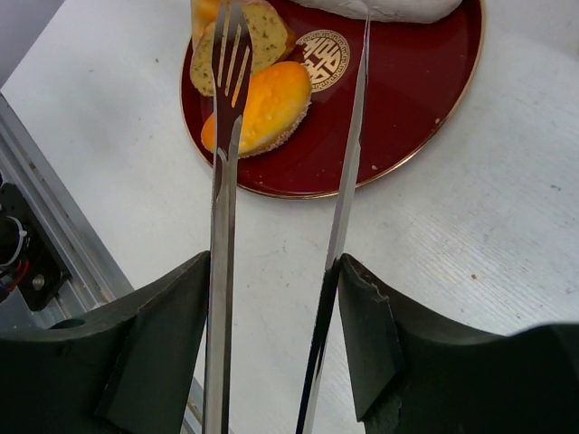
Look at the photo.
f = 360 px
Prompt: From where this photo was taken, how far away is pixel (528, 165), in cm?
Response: 27.7 centimeters or so.

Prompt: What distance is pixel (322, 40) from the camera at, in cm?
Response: Roughly 36.2 centimeters.

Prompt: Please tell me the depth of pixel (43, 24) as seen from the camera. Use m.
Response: It's roughly 0.587 meters from the lens.

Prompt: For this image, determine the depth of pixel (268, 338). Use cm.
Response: Depth: 33.1 centimeters.

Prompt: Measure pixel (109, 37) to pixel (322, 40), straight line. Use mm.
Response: It comes to 328 millimeters.

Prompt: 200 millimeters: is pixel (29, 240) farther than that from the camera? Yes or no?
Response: yes

